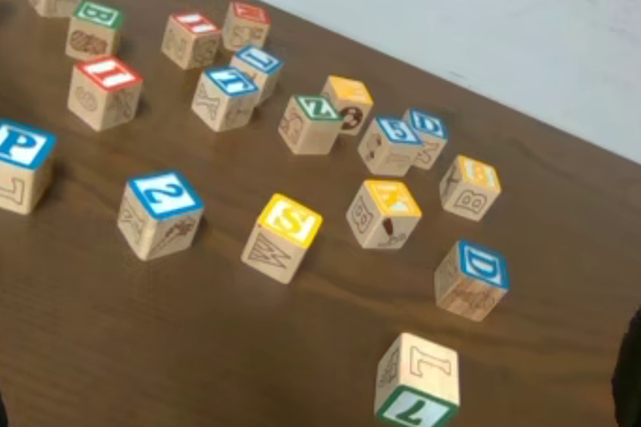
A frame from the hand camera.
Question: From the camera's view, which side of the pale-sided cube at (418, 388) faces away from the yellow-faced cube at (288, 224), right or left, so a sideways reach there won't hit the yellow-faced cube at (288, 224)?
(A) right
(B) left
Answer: (A) right

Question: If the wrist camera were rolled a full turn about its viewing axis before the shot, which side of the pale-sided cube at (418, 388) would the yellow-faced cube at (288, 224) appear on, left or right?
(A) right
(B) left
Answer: (B) left

